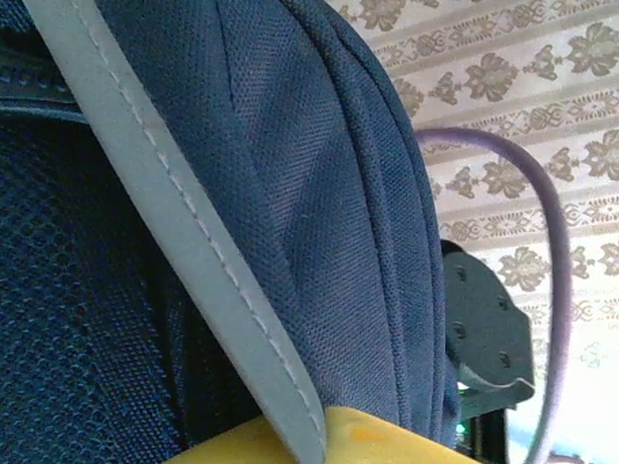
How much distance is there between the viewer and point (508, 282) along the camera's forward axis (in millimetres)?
795

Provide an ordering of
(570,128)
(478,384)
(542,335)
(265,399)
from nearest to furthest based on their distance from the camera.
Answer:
1. (265,399)
2. (478,384)
3. (570,128)
4. (542,335)

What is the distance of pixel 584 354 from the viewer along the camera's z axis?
0.767m

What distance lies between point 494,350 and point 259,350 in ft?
0.538

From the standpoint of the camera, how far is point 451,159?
2.611 ft

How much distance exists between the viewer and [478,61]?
2.483ft

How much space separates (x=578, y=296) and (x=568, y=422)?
0.656 ft

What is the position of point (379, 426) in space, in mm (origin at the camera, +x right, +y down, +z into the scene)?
(11, 29, 79)

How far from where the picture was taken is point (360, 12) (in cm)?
81.6

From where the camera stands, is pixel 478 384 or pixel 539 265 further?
pixel 539 265

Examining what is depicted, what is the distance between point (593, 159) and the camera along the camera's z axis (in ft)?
2.357

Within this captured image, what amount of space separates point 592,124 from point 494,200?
0.533ft

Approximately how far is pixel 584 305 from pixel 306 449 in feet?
2.609

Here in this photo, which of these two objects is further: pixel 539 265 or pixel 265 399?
pixel 539 265

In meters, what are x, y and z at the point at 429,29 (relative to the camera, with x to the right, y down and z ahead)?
(0.176, -0.298, 0.777)

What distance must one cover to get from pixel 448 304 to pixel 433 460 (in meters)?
0.139

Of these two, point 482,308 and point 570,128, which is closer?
point 482,308

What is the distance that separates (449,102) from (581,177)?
0.694 feet

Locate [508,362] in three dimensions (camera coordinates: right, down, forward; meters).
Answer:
(0.081, 0.053, 0.214)

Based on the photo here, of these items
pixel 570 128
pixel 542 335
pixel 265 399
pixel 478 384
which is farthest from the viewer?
pixel 542 335

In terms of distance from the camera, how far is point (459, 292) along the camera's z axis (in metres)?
0.212

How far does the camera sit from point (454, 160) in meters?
0.795

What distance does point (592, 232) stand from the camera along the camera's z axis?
0.735 metres
